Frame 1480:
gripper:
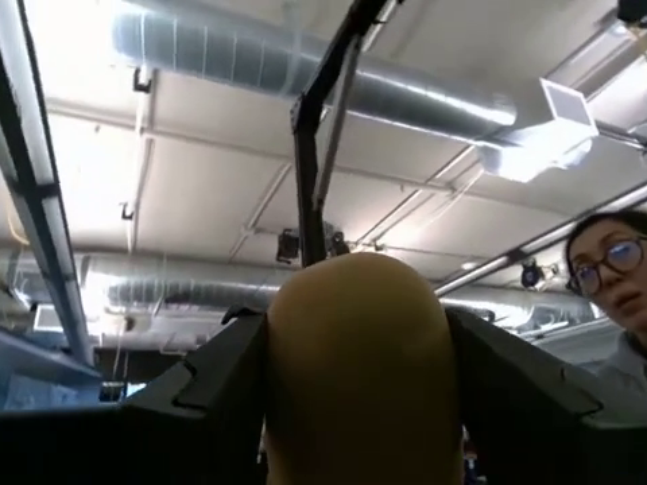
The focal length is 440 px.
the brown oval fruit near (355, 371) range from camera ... 0.3 feet.
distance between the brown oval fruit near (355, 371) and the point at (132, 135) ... 10.0 feet.
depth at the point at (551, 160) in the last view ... 8.9 feet.
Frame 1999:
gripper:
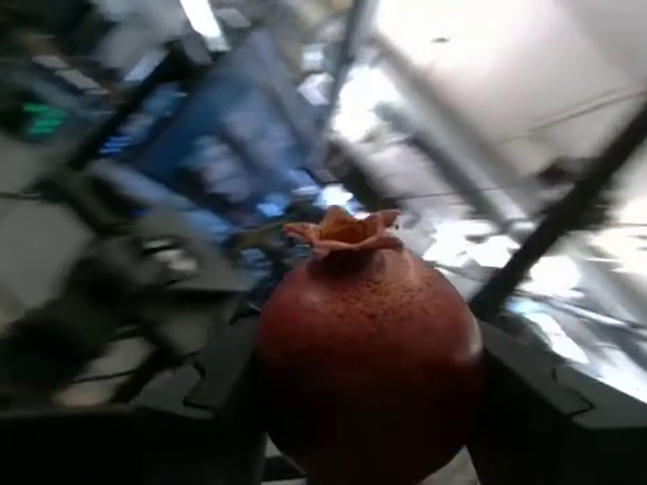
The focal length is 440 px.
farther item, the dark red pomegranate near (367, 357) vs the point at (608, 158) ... The point at (608, 158).
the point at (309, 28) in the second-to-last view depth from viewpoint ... 7.0 feet.
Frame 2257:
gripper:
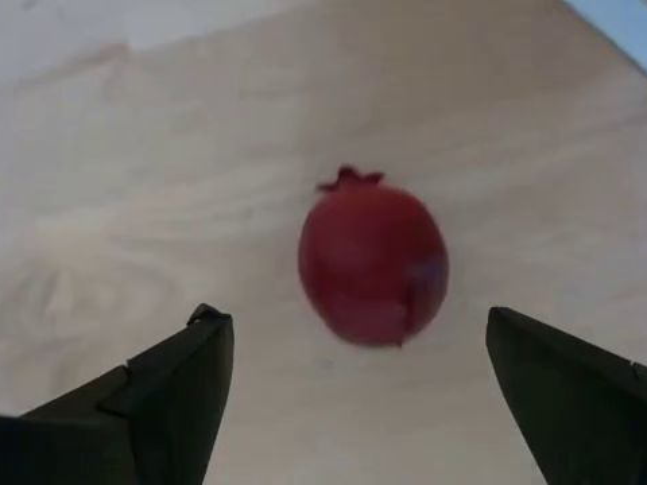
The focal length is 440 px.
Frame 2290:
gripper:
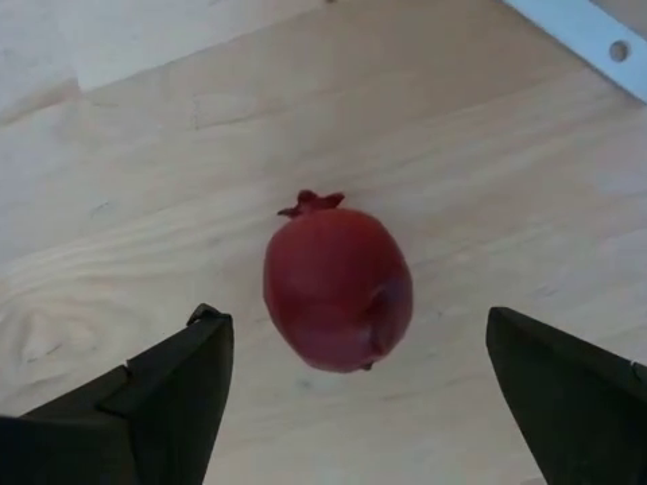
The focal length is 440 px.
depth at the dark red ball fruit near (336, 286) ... 0.4 feet.
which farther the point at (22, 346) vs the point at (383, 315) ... The point at (22, 346).
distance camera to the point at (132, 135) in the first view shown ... 9.1 feet.
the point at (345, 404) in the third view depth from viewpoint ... 0.6 feet.
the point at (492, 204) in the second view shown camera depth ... 13.6 feet.
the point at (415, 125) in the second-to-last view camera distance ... 0.5 feet.
